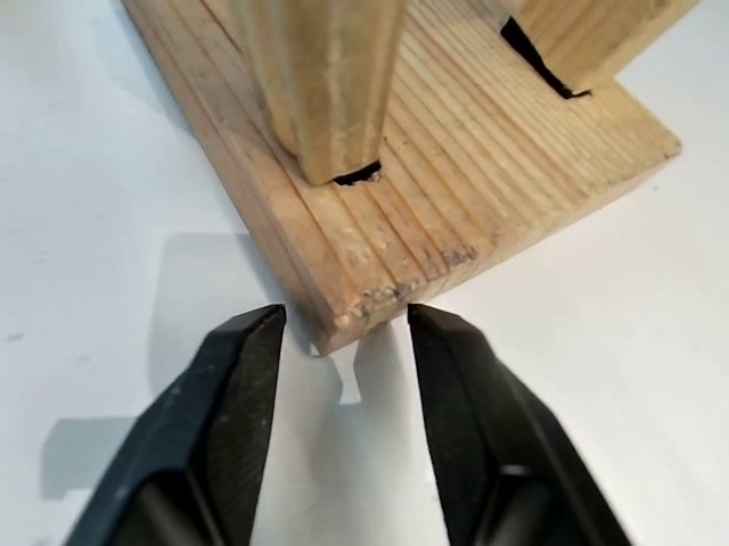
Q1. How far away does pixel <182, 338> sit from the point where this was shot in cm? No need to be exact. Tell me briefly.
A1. Roughly 10 centimetres.

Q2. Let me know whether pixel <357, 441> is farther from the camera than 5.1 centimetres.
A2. yes

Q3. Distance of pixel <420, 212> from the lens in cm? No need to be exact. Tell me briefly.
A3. Depth: 10 centimetres.

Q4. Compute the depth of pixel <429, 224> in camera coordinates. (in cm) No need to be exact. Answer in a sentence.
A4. The depth is 10 centimetres.

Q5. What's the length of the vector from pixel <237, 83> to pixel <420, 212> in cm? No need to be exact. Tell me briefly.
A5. ~7 centimetres

